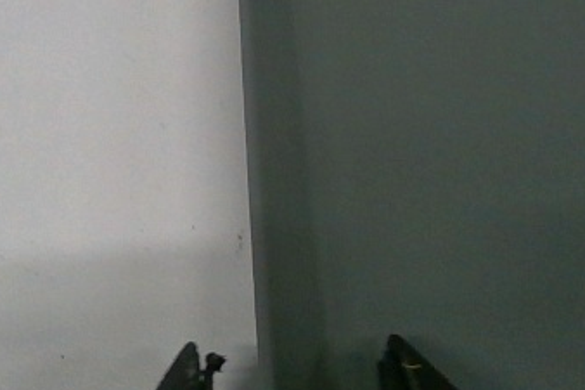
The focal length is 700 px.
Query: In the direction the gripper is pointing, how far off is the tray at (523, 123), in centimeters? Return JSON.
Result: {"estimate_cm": 3.5}
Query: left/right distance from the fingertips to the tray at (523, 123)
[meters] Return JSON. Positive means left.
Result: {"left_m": -0.043}
